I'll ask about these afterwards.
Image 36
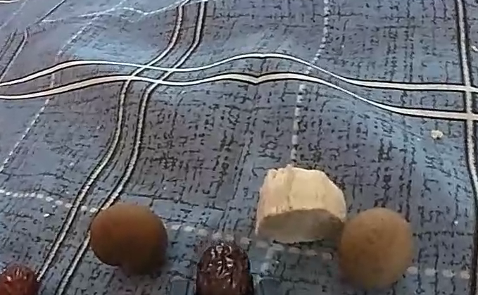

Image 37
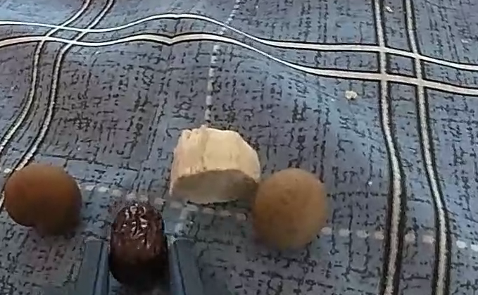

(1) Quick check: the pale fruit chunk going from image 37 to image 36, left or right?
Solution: Right.
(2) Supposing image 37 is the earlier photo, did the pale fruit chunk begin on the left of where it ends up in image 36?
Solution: Yes.
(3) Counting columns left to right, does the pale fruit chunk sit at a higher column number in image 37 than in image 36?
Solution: No.
